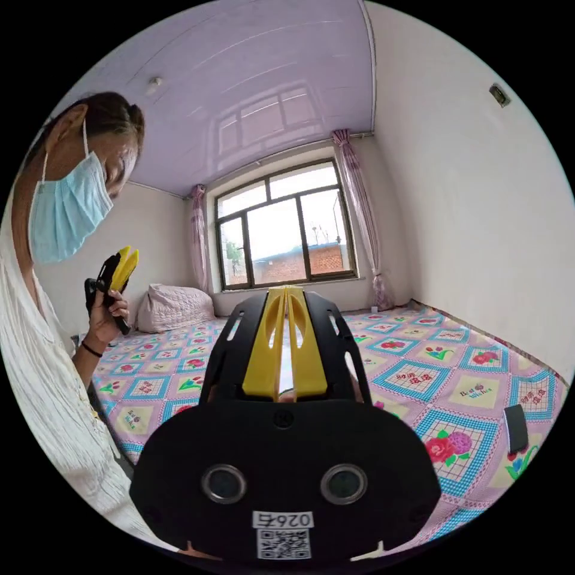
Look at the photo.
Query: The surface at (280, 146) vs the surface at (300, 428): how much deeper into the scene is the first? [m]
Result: 2.02 meters.
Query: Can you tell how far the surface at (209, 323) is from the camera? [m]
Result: 2.32 meters.
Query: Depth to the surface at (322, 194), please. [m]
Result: 2.36 meters.
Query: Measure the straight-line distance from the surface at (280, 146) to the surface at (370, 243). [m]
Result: 2.06 meters.
